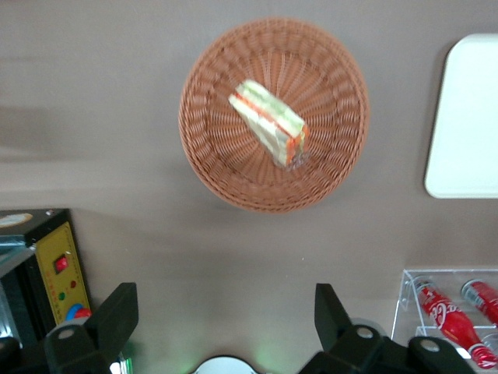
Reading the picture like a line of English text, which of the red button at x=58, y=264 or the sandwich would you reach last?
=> The sandwich.
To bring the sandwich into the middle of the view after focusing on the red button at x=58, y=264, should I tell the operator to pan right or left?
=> Right.
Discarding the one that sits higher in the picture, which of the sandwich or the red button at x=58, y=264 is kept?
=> The red button.
